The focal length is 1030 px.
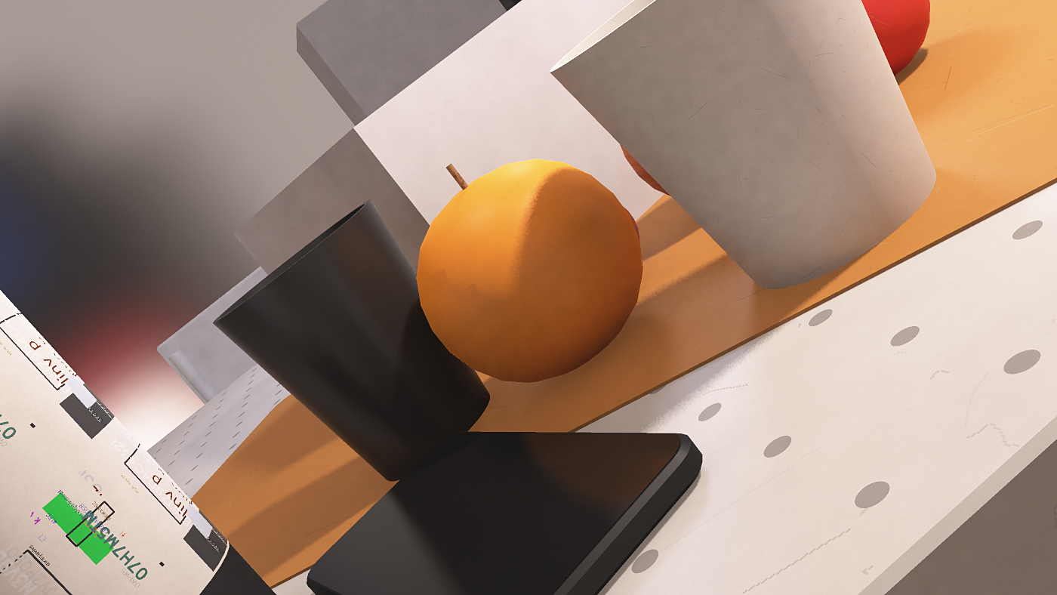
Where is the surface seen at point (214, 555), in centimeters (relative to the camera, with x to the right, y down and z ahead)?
(-9.3, 7.7, 30.5)

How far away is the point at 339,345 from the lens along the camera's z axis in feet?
1.239

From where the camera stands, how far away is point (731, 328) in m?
0.312

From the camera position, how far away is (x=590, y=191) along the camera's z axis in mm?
354

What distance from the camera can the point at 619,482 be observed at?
0.251m

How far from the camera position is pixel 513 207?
0.342m

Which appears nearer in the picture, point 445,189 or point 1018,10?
point 1018,10

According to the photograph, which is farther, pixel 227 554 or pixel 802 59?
pixel 227 554

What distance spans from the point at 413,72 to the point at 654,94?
3.128m

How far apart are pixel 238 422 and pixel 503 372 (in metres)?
0.544

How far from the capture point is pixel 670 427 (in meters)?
0.283

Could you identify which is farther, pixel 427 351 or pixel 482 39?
pixel 482 39

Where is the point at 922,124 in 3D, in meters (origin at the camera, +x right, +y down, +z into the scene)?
(0.137, -0.060, 0.355)

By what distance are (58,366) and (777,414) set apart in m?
0.203

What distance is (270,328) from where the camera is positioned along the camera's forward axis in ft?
1.230

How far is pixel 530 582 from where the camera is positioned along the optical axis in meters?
0.237

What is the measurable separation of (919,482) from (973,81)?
0.713 feet
